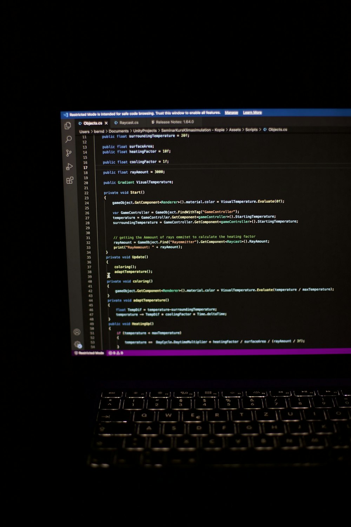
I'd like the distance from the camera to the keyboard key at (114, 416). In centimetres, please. 36 centimetres
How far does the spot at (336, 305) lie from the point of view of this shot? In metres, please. 0.41 metres
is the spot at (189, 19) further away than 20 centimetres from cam yes
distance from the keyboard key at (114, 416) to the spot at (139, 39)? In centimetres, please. 33 centimetres
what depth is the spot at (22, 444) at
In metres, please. 0.35 metres
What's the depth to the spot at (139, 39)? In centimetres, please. 42 centimetres
